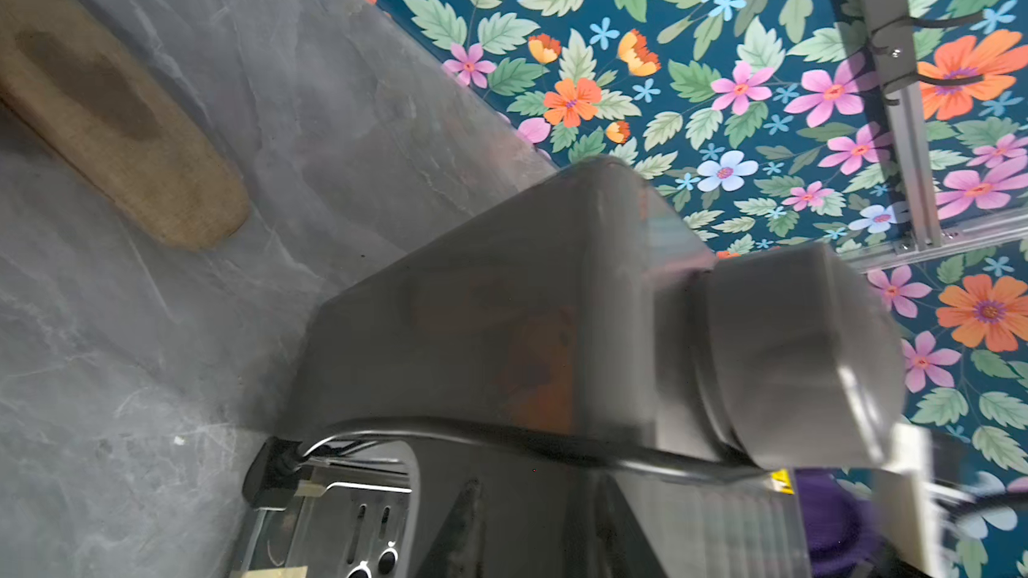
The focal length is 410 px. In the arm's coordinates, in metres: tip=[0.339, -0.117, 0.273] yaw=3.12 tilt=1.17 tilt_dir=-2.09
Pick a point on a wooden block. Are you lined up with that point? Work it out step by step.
Wooden block: at (201, 204)
Where the gripper would land if lowered vertically: (226, 491)
Error right in the picture ≈ -0.066 m
Error up in the picture ≈ 0.147 m
Picture right, in the arm's axes = (cos(yaw), sin(yaw)) = (cos(3.12), sin(3.12)) = (-1.000, 0.022)
Picture up, in the arm's axes = (-sin(yaw), cos(yaw)) = (-0.022, -1.000)
Move = error right × picture right + error up × picture up = -0.066 × (-1.000, 0.022) + 0.147 × (-0.022, -1.000) = (0.063, -0.148) m
Target = tip + move = (0.339, -0.117) + (0.063, -0.148) = (0.402, -0.265) m
Length of the move = √(0.063² + (-0.148)²) = 0.161 m
Lined up (within 0.02 m)? 0.161 ≥ 0.02, so no
